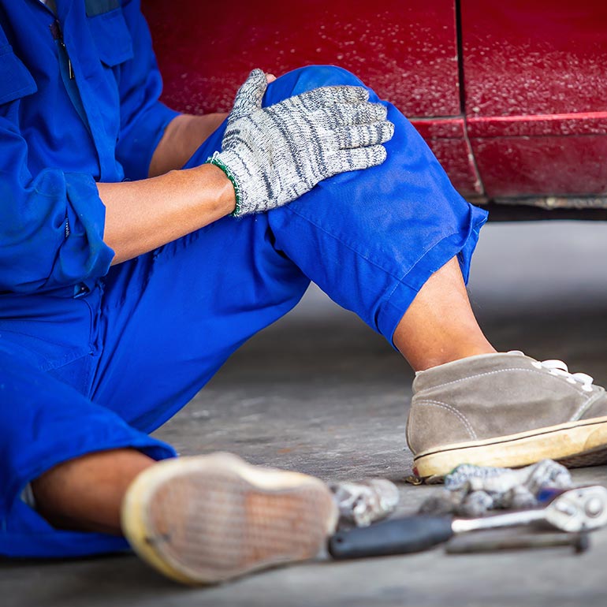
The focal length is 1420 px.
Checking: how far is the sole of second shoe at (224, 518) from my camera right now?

about 1.29 m

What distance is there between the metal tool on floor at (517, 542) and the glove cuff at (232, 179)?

about 0.55 m

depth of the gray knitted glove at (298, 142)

about 1.67 m

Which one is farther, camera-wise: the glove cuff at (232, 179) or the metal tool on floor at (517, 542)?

the glove cuff

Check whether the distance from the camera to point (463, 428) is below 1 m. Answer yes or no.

no

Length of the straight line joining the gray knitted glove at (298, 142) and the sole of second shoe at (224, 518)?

about 0.54 m

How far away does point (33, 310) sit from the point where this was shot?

about 1.66 m

